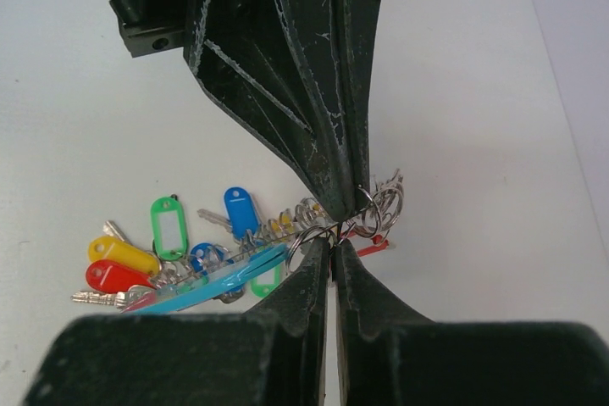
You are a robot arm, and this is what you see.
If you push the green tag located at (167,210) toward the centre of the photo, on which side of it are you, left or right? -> left
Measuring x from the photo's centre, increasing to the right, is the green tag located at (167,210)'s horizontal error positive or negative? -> negative
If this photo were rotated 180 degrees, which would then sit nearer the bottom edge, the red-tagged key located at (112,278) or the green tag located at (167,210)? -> the green tag
